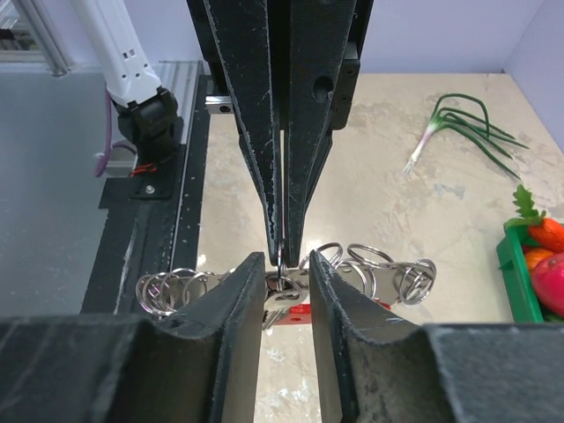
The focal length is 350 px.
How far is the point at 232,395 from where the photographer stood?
78 millimetres

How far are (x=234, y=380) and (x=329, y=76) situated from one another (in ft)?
0.35

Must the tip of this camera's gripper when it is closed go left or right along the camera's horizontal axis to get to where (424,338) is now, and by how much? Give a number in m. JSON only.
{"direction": "right", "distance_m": 0.016}

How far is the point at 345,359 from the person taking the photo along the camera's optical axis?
0.07 metres

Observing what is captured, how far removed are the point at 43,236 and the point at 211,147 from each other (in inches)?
12.26

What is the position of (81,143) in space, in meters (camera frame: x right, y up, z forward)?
(-0.390, 0.138, 0.646)

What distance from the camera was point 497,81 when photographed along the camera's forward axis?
80.7 cm

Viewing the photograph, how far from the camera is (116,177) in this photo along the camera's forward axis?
0.60 metres

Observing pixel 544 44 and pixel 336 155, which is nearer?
pixel 336 155

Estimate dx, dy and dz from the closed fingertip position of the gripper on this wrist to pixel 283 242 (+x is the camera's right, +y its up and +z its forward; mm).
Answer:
(-1, 6, 9)

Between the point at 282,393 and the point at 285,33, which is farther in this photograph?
the point at 282,393

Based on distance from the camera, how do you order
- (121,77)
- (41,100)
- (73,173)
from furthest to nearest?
(41,100) > (73,173) > (121,77)

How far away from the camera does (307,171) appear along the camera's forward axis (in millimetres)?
145

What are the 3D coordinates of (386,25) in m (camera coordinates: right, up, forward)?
(0.212, 0.416, 0.748)

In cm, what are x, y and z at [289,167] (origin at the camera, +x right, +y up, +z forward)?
(0.0, 2.0, 14.4)

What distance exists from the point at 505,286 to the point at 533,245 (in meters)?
0.07

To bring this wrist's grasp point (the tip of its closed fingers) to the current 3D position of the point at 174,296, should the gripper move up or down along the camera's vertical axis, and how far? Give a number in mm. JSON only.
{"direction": "down", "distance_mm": 23}

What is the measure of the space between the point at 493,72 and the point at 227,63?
0.95m

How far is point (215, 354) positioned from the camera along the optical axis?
61mm

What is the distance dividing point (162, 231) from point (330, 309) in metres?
0.51

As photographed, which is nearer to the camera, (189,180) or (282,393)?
(282,393)

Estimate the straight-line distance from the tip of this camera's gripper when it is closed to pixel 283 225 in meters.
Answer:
0.02

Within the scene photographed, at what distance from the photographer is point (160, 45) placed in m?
0.76

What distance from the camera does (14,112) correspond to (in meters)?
0.69

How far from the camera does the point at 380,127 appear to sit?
0.70 m

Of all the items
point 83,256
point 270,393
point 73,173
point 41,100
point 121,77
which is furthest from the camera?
point 41,100

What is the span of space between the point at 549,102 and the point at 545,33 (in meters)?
0.15
